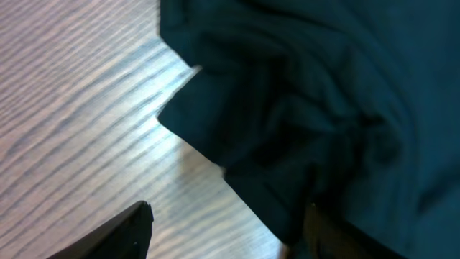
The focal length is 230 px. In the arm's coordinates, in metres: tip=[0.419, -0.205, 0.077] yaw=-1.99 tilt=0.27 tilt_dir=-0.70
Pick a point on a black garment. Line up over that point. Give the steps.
Black garment: pixel (317, 106)
Spot straight below the gripper: (220, 158)
Error right in the picture: about 0.064 m
Error up in the picture: about 0.038 m
Picture right, in the arm's axes = (cos(yaw), sin(yaw)) = (cos(-1.99), sin(-1.99)) = (-0.407, -0.913)
Picture up, in the arm's axes = (-sin(yaw), cos(yaw)) = (0.913, -0.407)
Move = error right * picture right + error up * picture up = 0.064 * (-0.407, -0.913) + 0.038 * (0.913, -0.407) = (0.009, -0.074) m
Target = tip + move = (0.419, -0.205) + (0.009, -0.074) = (0.428, -0.279) m
Distance to move = sqrt(0.009^2 + (-0.074)^2) = 0.075 m
Lined up to begin with (within 0.02 m)? 0.075 >= 0.02, so no
